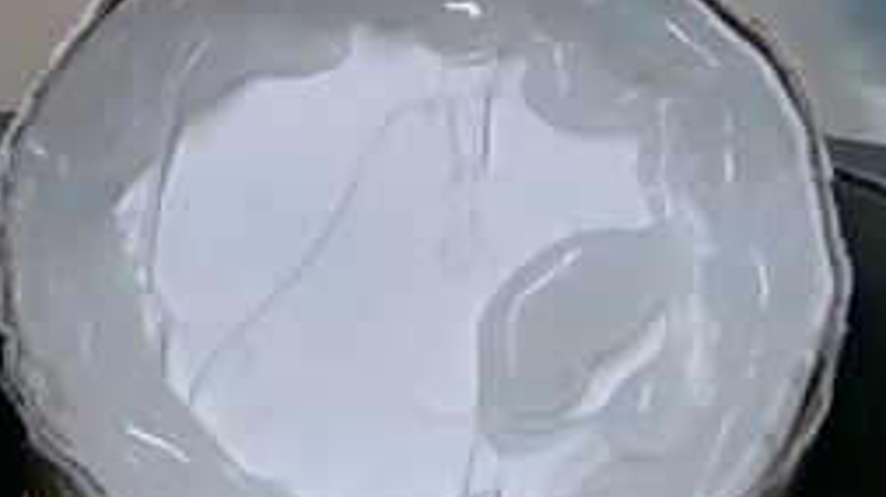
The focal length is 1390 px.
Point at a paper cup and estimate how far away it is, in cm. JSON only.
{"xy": [421, 264], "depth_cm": 8.4}
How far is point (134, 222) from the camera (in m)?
0.084
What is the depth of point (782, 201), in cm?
8.0
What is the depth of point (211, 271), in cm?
8.3
